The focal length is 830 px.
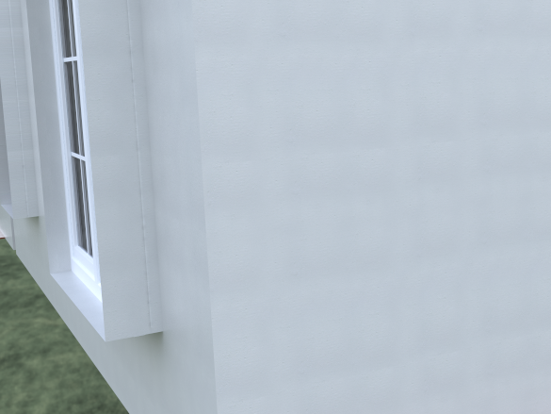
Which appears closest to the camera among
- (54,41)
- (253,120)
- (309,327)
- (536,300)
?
(253,120)

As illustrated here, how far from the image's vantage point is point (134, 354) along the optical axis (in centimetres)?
447

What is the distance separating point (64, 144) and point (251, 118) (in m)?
2.19

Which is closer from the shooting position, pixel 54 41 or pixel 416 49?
pixel 416 49

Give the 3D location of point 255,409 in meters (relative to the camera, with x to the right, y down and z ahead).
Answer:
(-0.08, 0.80, 3.33)

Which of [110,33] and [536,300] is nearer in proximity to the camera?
[110,33]

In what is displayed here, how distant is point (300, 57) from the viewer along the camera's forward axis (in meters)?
3.21

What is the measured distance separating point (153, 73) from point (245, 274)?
97 cm

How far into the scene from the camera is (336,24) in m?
3.25

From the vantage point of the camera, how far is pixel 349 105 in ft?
10.9

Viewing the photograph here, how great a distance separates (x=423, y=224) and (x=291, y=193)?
2.11 feet

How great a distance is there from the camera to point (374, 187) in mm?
3420

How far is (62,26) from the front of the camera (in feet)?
16.0

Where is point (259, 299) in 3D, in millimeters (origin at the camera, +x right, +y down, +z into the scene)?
(-61, 359, 3275)

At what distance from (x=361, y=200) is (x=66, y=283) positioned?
7.15 ft

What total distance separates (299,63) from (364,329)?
1137mm

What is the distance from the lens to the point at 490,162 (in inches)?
144

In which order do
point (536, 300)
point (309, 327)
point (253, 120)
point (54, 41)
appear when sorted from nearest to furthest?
point (253, 120) < point (309, 327) < point (536, 300) < point (54, 41)

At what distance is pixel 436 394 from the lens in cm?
369

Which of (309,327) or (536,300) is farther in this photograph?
(536,300)

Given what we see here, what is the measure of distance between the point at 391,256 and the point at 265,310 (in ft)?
1.97

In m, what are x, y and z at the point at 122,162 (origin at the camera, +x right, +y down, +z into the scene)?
(-0.67, -0.20, 3.70)

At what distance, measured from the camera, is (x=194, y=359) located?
3468mm
